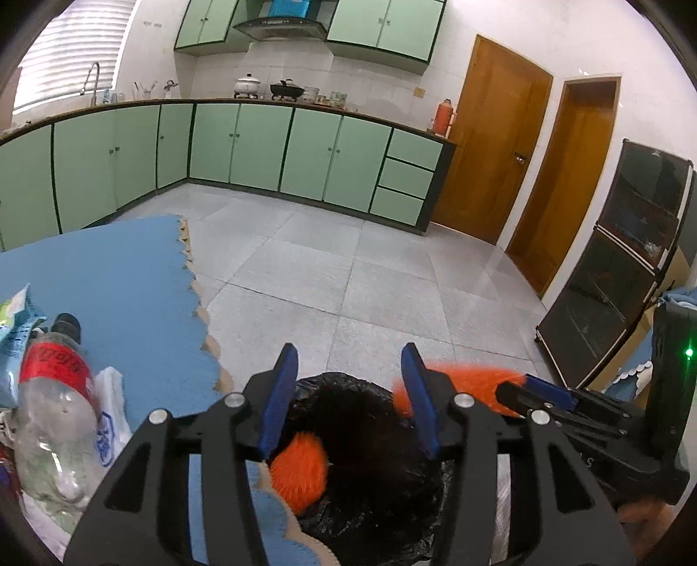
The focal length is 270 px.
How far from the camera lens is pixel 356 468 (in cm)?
45.5

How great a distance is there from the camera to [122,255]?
0.232 metres

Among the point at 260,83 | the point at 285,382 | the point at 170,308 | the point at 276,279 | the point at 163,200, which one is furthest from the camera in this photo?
the point at 260,83

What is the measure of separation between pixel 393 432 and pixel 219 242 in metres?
1.260

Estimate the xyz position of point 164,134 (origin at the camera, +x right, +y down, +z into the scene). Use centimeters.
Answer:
(-143.4, -116.4, 144.2)

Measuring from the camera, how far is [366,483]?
43.2 cm

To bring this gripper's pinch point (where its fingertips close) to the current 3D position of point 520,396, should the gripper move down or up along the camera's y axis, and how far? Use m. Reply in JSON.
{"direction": "down", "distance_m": 0.041}

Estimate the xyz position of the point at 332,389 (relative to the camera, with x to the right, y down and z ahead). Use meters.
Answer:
(-0.031, 0.171, 0.424)

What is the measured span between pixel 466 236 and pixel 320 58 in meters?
2.214

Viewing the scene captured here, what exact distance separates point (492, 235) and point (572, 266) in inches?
45.14

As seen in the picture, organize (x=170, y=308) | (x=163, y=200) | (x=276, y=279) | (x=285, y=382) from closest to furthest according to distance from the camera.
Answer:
(x=285, y=382)
(x=170, y=308)
(x=276, y=279)
(x=163, y=200)

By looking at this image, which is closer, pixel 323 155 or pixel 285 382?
pixel 285 382

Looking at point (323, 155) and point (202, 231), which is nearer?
point (202, 231)

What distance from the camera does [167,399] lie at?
13.5 centimetres

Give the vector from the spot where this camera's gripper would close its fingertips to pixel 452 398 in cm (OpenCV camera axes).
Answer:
(3.4, 0.2, -5.1)

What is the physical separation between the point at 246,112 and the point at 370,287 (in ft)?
5.489

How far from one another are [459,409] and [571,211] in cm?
244.9

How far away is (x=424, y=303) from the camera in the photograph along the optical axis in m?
1.280

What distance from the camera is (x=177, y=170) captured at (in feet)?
5.837

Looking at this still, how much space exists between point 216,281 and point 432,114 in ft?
7.326

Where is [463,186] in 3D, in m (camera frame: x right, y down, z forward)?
(1.087, -0.961, 2.317)

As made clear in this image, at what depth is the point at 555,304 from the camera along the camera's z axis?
1.122m

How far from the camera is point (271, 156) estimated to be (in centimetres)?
183.7

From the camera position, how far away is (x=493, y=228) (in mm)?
2501

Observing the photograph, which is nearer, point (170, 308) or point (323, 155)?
point (170, 308)

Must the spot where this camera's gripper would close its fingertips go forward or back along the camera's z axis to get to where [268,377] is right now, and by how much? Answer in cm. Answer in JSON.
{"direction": "back", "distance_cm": 3.7}

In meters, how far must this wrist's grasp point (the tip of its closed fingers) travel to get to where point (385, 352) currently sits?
0.852
